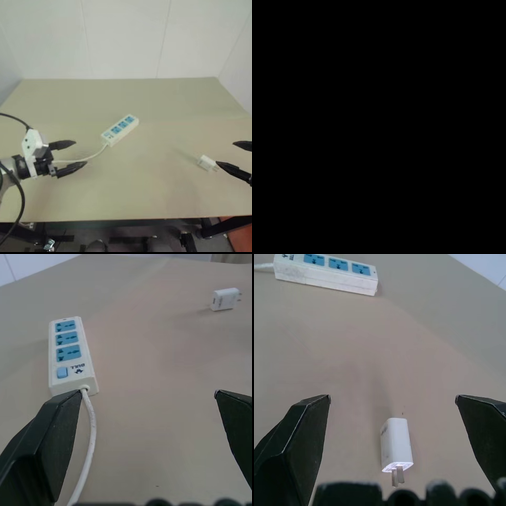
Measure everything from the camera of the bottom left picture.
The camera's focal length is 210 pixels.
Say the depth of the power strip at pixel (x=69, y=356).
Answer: ~27.4 cm
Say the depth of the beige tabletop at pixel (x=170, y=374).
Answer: ~29.3 cm
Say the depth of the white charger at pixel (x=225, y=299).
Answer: ~41.0 cm
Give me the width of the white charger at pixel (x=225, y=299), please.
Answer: ~5.3 cm
